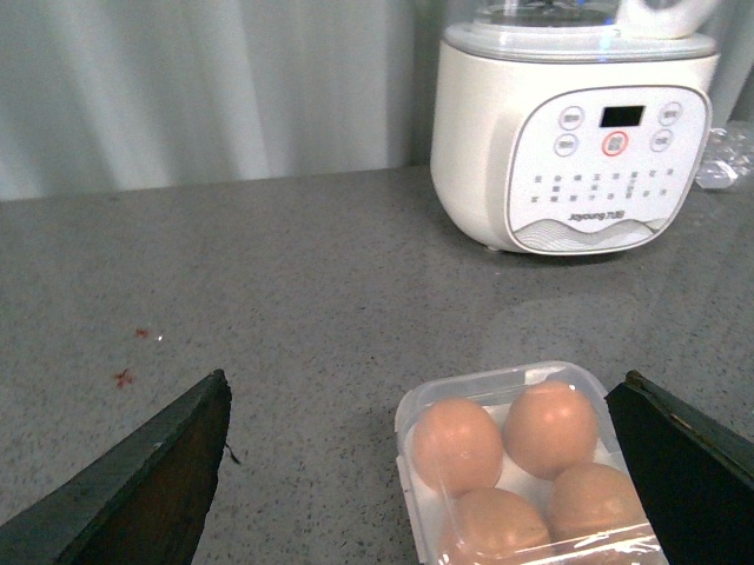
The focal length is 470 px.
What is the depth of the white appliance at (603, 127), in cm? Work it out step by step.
Physical size ≈ 21.0 cm
Opposite edges: (434, 127), (708, 127)
Size in pixels = 708 − 434 = 274 px
Distance = focal length × physical size / size in pixels = 470 × 21.0 / 274 = 36.0 cm
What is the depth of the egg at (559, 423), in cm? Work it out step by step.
Physical size ≈ 4.2 cm
Opposite edges: (506, 450), (592, 407)
Size in pixels = √((592 − 506)² + (450 − 407)²) = 96 px
Distance = focal length × physical size / size in pixels = 470 × 4.2 / 96 = 20.6 cm
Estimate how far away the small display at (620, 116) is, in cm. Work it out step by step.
Physical size ≈ 2.9 cm
Opposite edges: (602, 116), (641, 116)
Size in pixels = 641 − 602 = 39 px
Distance = focal length × physical size / size in pixels = 470 × 2.9 / 39 = 34.9 cm
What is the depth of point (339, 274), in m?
0.418
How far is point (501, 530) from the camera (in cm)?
16.0
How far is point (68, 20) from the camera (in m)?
0.475
